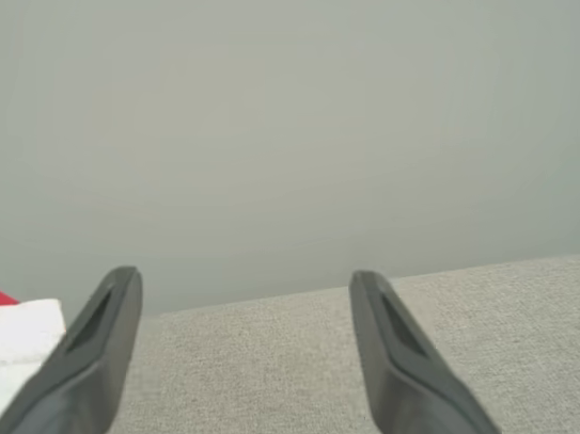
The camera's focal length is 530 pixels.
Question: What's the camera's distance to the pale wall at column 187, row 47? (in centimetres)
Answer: 54.1

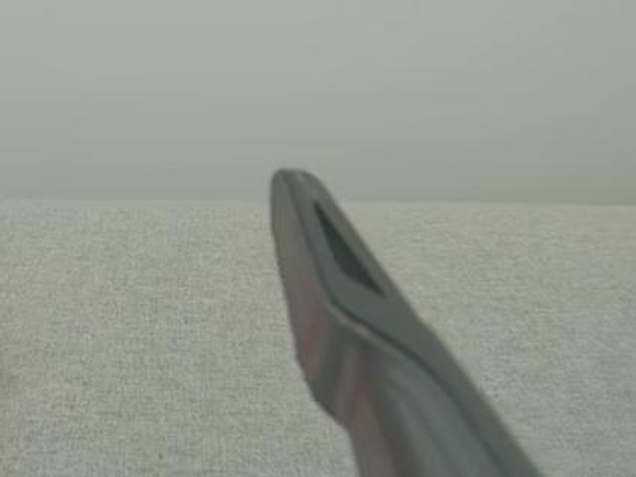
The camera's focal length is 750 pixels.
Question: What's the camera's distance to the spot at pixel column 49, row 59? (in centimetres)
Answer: 65.5

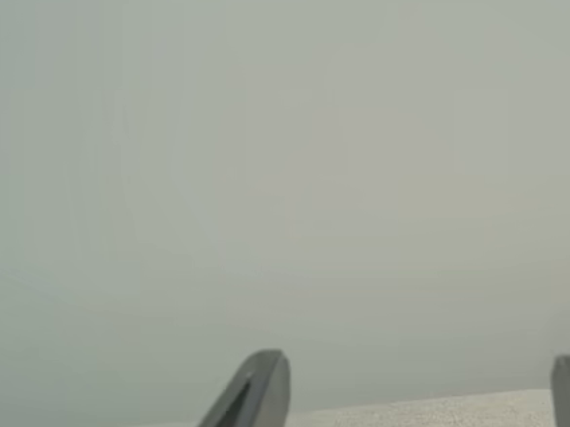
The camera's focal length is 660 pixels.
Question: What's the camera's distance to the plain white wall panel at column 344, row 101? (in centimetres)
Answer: 60.6

